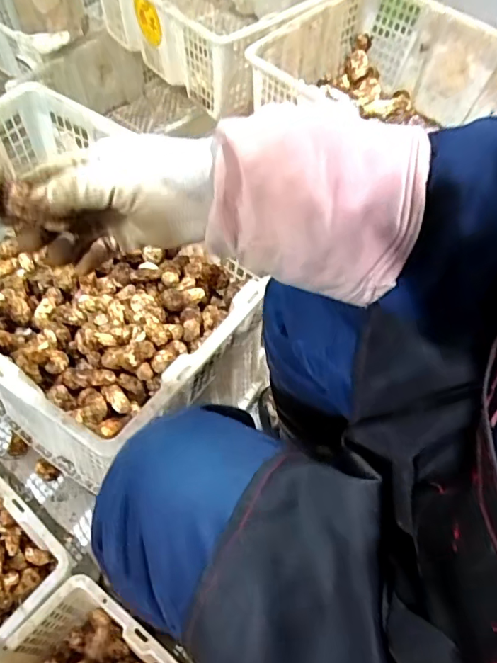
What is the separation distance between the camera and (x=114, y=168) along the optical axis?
330 millimetres

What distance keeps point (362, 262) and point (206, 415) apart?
15.1cm

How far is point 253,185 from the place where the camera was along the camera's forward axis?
1.073 ft

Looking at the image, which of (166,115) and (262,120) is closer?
(262,120)

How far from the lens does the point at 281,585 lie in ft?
0.933

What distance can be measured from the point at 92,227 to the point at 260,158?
13.3 cm

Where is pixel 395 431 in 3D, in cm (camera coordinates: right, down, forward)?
(11.0, 7.8, 38.6)

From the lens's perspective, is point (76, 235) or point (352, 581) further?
point (76, 235)

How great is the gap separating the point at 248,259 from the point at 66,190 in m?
0.126

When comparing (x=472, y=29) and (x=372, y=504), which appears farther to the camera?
(x=472, y=29)

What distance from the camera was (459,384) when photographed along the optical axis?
1.294 feet

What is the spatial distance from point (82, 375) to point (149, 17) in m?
0.871

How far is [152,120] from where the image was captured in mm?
1389

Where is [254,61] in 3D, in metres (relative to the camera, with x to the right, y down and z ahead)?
(0.003, -0.446, 0.936)

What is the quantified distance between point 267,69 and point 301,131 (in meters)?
0.679

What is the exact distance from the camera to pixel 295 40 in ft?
3.321

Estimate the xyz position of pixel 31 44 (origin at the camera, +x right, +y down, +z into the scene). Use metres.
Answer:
(-0.490, -0.629, 1.181)

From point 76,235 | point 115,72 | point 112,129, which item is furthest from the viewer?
point 115,72

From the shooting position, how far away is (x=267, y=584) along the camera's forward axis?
0.285 m

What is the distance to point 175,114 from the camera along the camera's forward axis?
1.438 meters

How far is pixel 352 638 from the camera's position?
27.1cm

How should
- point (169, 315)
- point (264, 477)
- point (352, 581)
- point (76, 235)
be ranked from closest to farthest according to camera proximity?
point (352, 581) < point (264, 477) < point (76, 235) < point (169, 315)

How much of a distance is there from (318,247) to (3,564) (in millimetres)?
643
